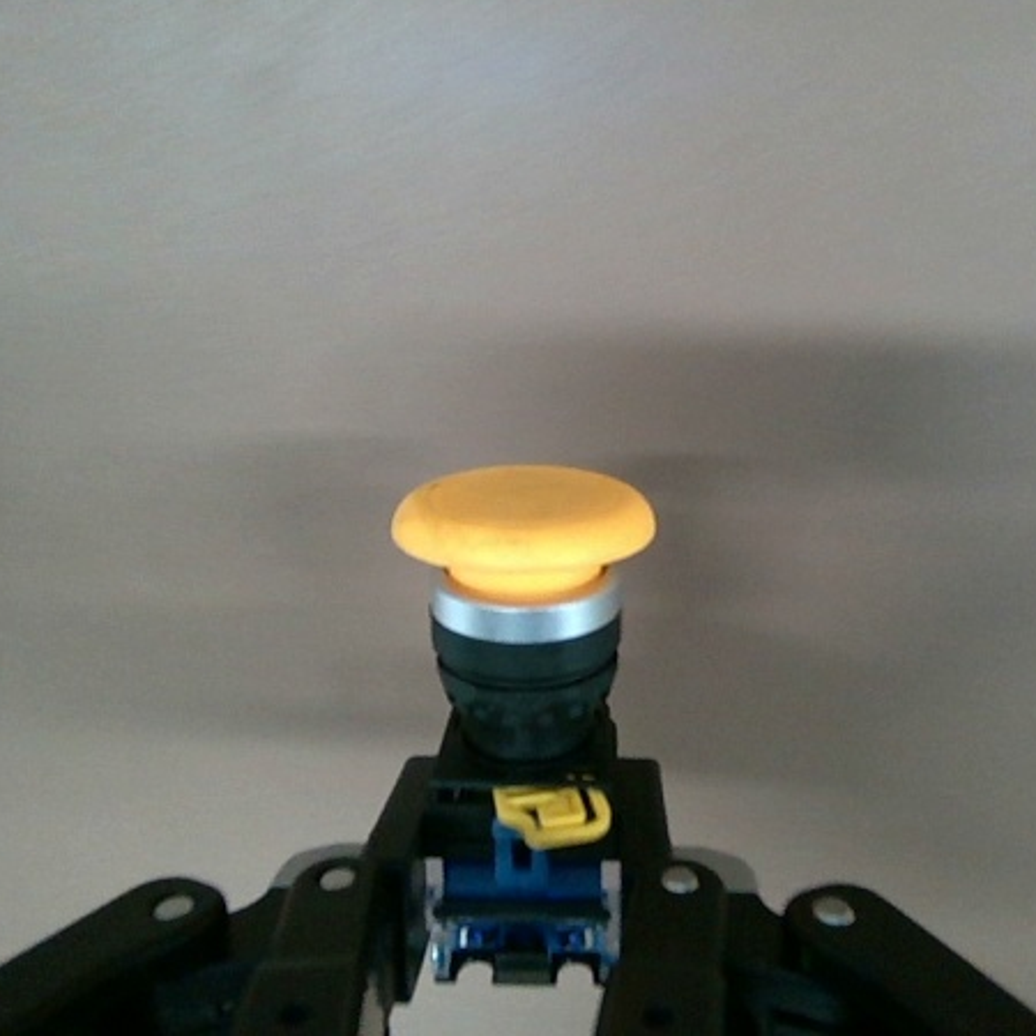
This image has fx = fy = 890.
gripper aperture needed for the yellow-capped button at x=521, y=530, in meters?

around 0.039 meters

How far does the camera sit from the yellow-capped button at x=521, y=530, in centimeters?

around 13.0 centimeters

